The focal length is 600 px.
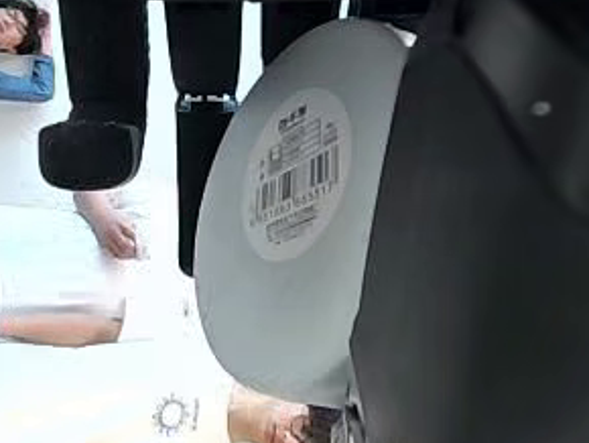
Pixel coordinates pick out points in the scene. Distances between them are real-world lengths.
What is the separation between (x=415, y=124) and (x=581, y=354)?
0.95 inches

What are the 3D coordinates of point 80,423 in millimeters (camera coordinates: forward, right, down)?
(1224, -430, 402)

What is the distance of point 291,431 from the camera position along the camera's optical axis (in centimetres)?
129.1

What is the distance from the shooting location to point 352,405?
7.8cm

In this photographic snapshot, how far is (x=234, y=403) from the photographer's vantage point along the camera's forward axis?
137.5 cm

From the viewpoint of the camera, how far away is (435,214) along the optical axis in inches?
2.26

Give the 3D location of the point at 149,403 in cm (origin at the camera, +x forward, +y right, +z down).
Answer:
(129.1, -30.5, 37.9)

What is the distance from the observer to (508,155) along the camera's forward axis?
49 millimetres

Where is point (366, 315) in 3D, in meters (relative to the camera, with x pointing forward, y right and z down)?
(0.070, 0.008, 0.010)

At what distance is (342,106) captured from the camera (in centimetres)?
9.1

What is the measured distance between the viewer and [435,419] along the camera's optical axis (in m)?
0.060

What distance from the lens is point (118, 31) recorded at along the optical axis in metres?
0.128

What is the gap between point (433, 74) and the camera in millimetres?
57

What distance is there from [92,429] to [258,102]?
4.173ft

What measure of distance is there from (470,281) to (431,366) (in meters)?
0.010
